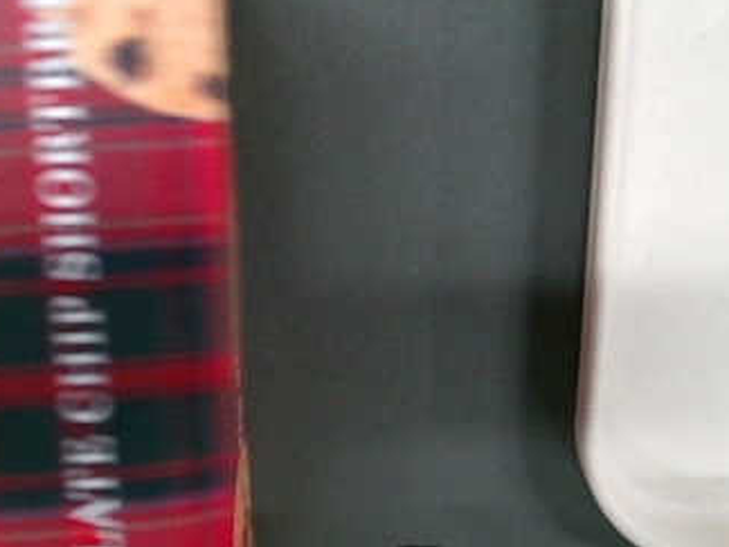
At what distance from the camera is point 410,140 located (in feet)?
0.603

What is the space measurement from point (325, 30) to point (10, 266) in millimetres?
104

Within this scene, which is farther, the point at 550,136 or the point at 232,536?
the point at 550,136

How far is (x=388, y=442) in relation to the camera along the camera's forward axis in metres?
0.197

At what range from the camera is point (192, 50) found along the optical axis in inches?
3.48

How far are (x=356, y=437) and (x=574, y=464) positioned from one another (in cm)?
5.2

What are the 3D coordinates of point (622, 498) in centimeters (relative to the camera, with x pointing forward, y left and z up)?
(20.2, -5.8, -5.1)

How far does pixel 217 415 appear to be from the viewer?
3.88 inches

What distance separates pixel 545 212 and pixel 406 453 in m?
0.062

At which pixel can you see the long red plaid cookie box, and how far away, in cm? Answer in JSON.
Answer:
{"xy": [61, 302], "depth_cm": 9.0}

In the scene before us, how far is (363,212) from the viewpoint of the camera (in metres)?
0.185

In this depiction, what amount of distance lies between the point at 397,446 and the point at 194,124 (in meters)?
0.123

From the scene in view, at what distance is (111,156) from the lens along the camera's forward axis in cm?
8.8

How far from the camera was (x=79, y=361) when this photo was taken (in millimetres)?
92

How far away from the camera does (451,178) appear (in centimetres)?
18.7

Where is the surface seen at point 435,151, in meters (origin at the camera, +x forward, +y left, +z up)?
(0.185, -0.014, 0.025)

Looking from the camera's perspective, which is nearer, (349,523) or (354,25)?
(354,25)

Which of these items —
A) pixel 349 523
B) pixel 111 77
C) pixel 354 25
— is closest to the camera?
pixel 111 77
